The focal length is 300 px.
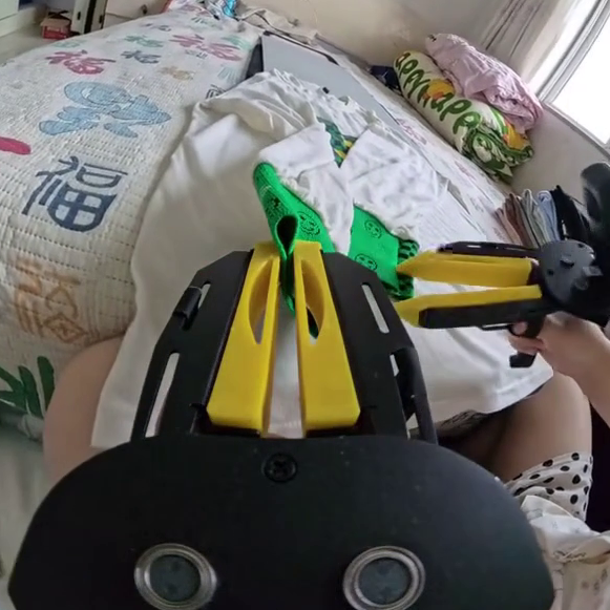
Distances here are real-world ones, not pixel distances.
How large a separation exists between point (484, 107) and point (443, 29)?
1531 mm

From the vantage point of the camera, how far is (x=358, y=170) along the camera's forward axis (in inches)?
19.65

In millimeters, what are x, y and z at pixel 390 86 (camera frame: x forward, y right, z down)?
(1881, 729, -1709)

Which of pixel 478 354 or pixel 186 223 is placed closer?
pixel 186 223

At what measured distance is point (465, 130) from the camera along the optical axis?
4.564 feet

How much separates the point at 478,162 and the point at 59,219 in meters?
2.083

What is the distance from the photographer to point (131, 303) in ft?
0.745

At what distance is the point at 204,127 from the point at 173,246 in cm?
25.4

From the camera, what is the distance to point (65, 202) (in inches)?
8.35

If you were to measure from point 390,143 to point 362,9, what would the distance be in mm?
2329

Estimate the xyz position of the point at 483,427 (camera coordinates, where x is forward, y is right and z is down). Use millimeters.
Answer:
(634, 431, 319)

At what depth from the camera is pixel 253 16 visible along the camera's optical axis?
4.369ft

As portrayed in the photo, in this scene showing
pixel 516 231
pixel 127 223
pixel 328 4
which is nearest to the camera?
pixel 127 223

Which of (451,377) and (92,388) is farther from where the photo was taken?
(451,377)

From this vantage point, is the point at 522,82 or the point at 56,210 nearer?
the point at 56,210

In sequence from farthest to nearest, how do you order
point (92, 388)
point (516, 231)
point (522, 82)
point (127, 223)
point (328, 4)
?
point (328, 4)
point (522, 82)
point (516, 231)
point (127, 223)
point (92, 388)

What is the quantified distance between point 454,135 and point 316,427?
6.347 feet

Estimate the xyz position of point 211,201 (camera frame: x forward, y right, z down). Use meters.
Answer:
(0.295, -0.102, -0.110)

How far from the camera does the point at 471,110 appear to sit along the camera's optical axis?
132.6 centimetres

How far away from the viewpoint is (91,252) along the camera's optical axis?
21.3 centimetres

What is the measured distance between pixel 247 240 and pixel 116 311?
0.143m

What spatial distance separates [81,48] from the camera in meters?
0.356

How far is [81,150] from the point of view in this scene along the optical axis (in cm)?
25.1
